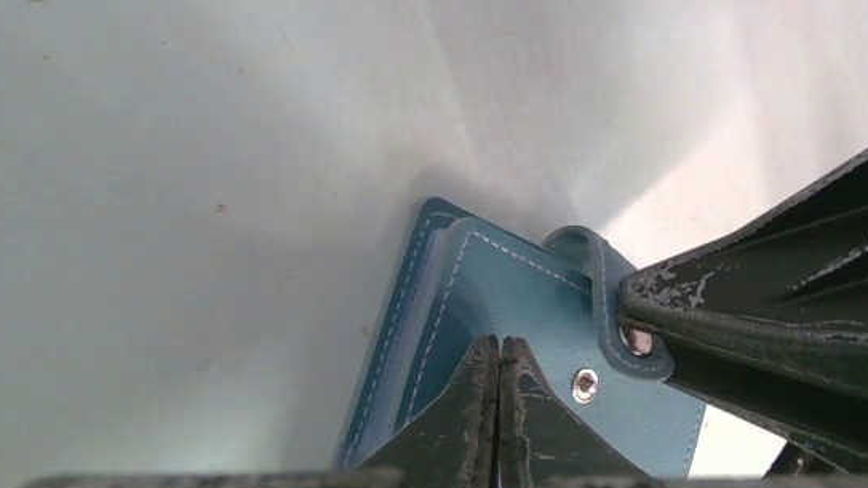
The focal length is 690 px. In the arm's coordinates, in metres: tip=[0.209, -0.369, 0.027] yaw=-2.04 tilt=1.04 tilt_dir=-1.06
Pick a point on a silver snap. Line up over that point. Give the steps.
Silver snap: at (585, 380)
Spot straight below the gripper: (437, 340)
Error right in the picture ≈ 0.030 m
Error up in the picture ≈ -0.011 m
Picture right, in the arm's axes = (cos(yaw), sin(yaw)) = (cos(-2.04), sin(-2.04)) = (-0.452, -0.892)
Picture up, in the arm's axes = (-sin(yaw), cos(yaw)) = (0.892, -0.452)
Move = error right × picture right + error up × picture up = 0.030 × (-0.452, -0.892) + (-0.011) × (0.892, -0.452) = (-0.023, -0.022) m
New position = tip + move = (0.209, -0.369) + (-0.023, -0.022) = (0.186, -0.391) m
Length of the move = √((-0.023)² + (-0.022)²) = 0.032 m
Lined up before moving (within 0.02 m)? 0.032 ≥ 0.02, so no
